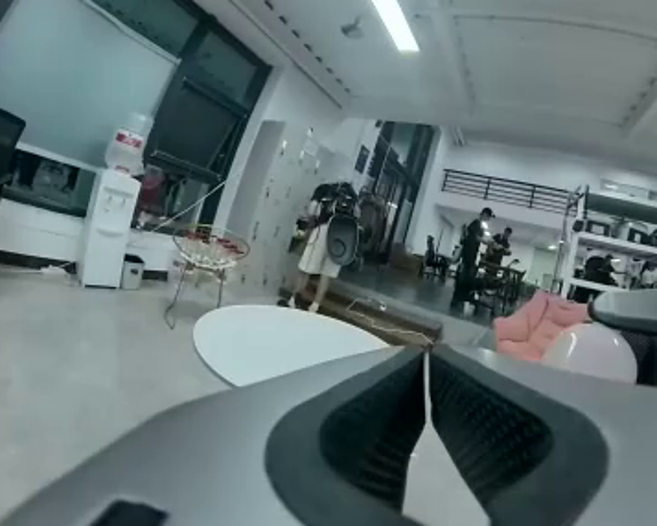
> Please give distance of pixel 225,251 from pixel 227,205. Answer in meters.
0.657 meters
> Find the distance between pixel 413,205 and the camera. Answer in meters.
5.576 meters
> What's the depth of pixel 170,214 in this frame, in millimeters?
3023 millimeters
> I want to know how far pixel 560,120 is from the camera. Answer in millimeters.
2154 millimeters
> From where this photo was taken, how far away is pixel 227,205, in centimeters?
319.1 centimeters
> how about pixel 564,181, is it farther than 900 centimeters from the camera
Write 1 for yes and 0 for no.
0
